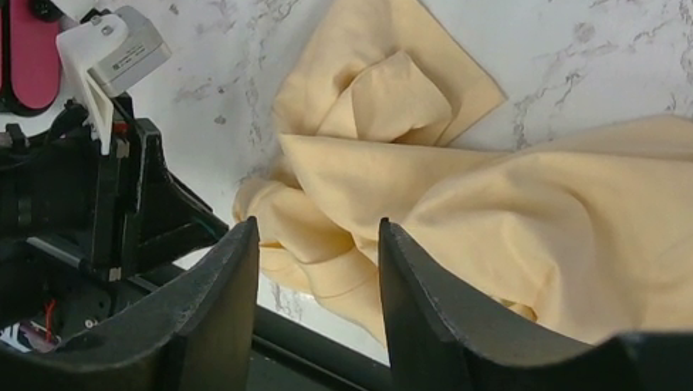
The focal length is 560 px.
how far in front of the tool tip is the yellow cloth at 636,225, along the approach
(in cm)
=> ~10.1 cm.
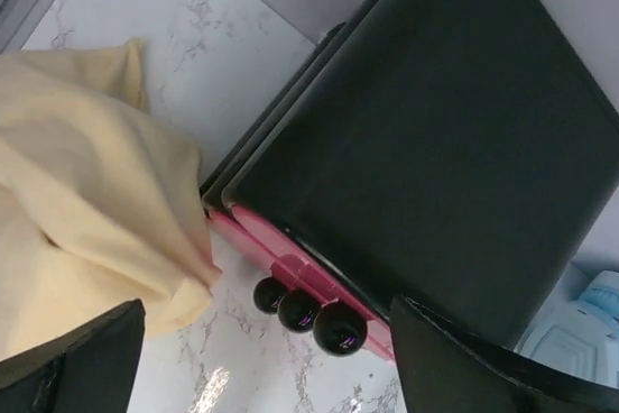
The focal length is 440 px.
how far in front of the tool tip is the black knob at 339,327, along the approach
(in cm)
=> ~4.0 cm.
